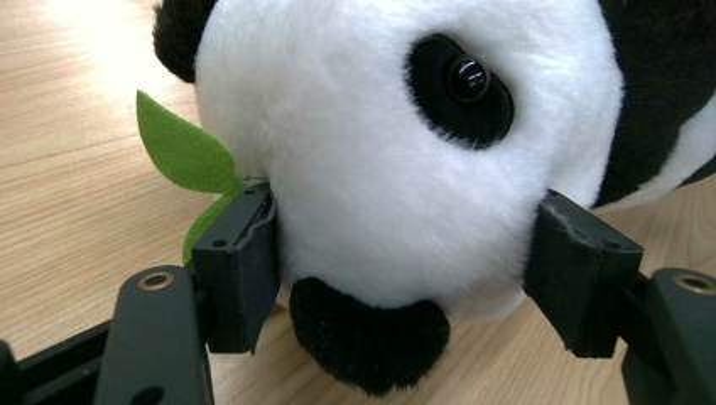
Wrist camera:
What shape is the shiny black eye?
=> Round, like a bead
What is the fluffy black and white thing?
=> It is a plush panda toy.
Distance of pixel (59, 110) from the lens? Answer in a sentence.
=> The estimated depth of pixel (59, 110) from the camera is 158 millimeters.
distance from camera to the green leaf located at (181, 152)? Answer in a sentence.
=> The depth at the green leaf located at (181, 152) is 94 millimeters.
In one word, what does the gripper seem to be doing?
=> Grasping
